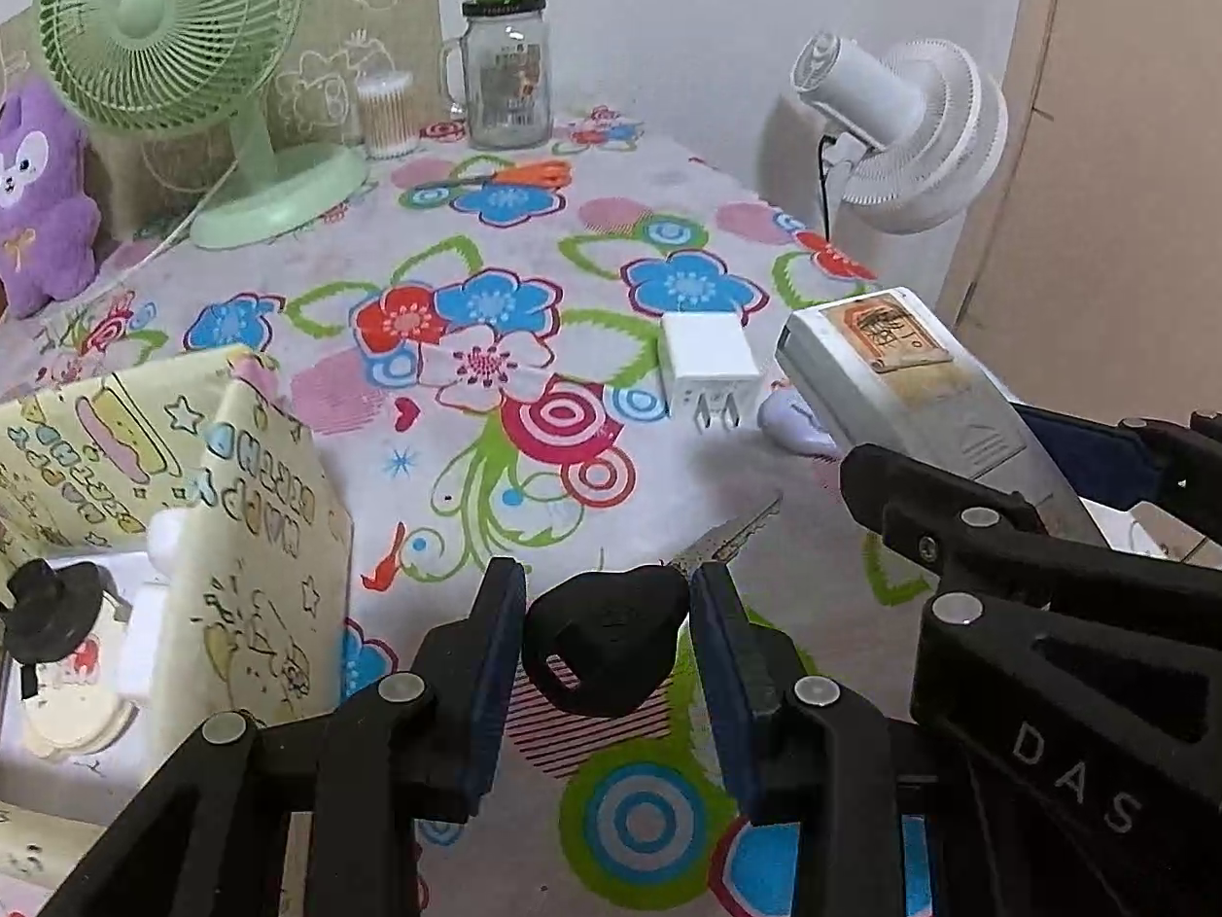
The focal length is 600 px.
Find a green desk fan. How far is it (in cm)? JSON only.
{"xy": [172, 32], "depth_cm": 23.9}
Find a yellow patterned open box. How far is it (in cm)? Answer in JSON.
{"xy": [110, 519], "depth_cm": 17.9}
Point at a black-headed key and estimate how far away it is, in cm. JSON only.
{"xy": [608, 647], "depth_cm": 11.0}
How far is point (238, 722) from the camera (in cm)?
6.5
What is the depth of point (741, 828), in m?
0.148
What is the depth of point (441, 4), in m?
0.482
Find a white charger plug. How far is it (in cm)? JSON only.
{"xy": [707, 363], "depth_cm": 25.4}
